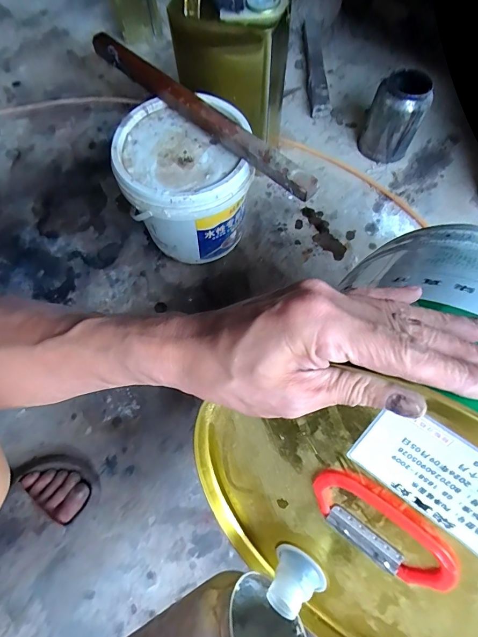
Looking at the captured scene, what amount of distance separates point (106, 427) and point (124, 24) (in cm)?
90.1

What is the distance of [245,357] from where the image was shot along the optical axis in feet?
0.554

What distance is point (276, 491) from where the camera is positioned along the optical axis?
0.913ft

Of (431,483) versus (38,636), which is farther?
(38,636)

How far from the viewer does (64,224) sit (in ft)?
2.230

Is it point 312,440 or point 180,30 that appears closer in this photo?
point 312,440

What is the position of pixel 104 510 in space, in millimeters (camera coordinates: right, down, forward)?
(-190, 271, 501)

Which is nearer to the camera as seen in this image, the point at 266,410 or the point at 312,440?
the point at 266,410

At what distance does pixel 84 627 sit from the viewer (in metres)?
0.448

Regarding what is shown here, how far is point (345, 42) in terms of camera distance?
85.9cm

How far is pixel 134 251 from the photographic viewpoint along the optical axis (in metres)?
0.652

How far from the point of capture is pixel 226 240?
60.4cm

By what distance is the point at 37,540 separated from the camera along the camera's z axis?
0.440 meters

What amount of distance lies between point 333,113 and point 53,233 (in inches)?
24.36

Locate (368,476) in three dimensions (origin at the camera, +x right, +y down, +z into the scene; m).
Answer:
(0.079, 0.097, 0.217)

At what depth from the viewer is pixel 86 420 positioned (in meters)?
0.550

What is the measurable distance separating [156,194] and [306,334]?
0.379m

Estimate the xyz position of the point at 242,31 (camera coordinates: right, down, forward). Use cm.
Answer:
(0.5, -40.3, 50.0)

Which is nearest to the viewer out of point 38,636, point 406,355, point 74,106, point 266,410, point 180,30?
point 406,355

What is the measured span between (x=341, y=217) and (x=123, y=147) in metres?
0.398

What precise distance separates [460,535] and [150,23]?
106.7cm

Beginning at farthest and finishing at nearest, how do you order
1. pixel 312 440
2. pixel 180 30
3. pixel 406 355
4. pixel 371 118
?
pixel 371 118 → pixel 180 30 → pixel 312 440 → pixel 406 355

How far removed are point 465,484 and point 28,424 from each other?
577 millimetres
